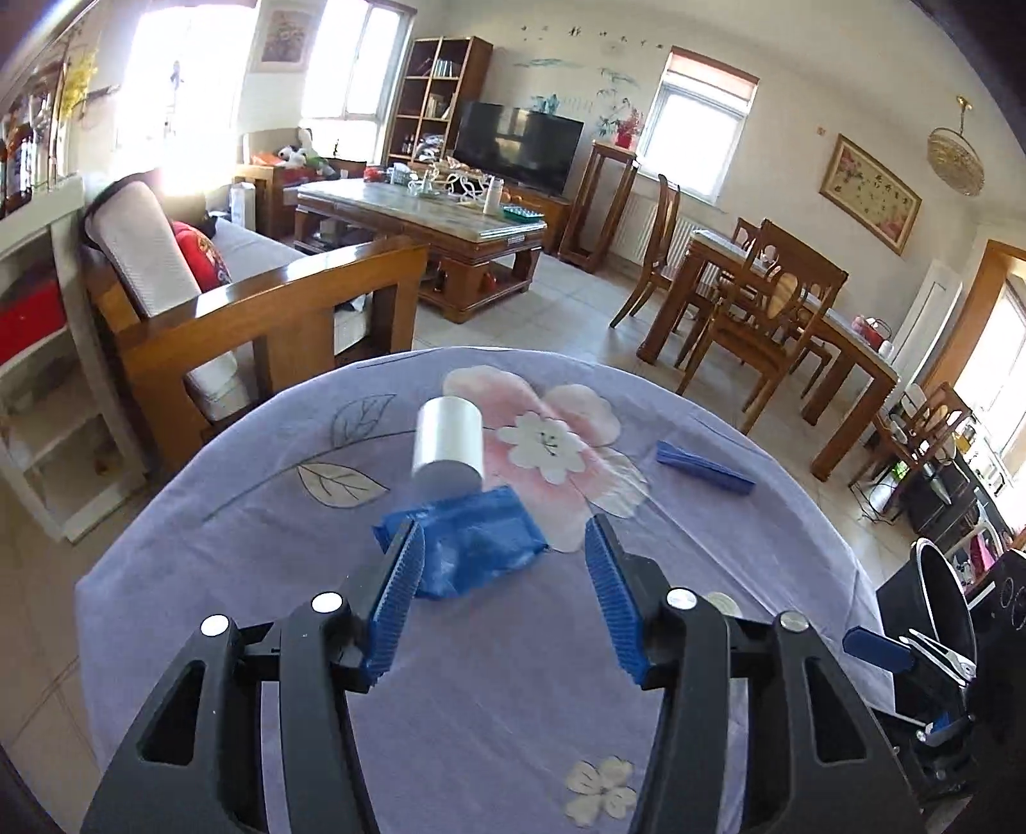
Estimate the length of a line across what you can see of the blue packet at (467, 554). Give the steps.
Actual size ≈ 4.7 cm
Endpoints: (443, 500), (481, 585)
Apparent size = √((481 - 443)² + (585 - 500)²) = 93 px
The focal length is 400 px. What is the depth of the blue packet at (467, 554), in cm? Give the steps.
Depth = focal length × actual size / apparent size = 400 × 4.7 / 93 = 20.2 cm
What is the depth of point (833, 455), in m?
1.67
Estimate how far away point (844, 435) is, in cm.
159.8
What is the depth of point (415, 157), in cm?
328.5
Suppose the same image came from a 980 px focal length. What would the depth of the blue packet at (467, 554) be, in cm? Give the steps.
Depth = focal length × actual size / apparent size = 980 × 4.7 / 93 = 49.5 cm
